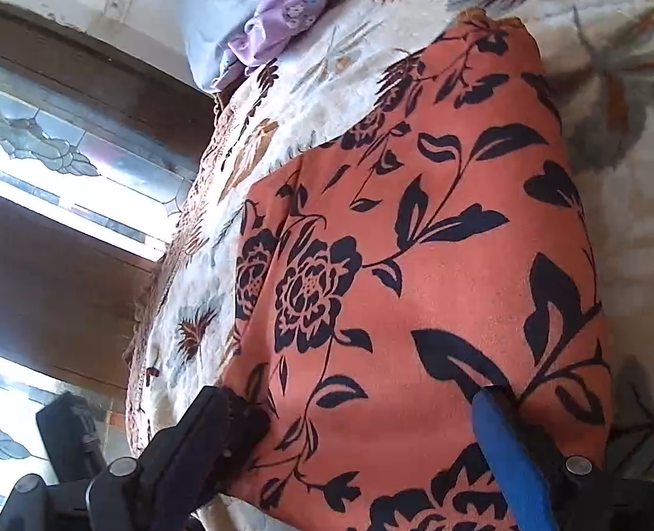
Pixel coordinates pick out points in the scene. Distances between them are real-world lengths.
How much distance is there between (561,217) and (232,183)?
1.687 ft

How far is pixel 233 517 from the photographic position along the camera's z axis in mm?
237

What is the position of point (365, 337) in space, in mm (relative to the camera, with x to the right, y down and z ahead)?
(17, 31, 160)

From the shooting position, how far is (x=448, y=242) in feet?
0.467

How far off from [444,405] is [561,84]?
0.636 ft

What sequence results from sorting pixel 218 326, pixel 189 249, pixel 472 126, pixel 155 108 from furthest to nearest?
pixel 155 108 → pixel 189 249 → pixel 218 326 → pixel 472 126

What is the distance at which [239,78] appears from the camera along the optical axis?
70.4 centimetres

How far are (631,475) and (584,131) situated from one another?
16.3cm

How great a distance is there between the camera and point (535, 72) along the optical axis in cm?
14.7

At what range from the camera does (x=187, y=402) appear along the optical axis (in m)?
0.377

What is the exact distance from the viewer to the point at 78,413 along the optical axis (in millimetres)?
190

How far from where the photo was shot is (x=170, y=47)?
1057 mm

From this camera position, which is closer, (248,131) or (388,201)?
(388,201)

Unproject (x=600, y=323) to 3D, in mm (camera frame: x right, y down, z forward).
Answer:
(84, 17, 93)

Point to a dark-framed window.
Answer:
(5, 131)

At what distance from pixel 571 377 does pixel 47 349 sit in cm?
104.8

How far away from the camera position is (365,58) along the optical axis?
1.278ft

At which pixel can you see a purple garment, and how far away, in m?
[285,10], 0.494 m

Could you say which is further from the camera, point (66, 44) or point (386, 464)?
point (66, 44)
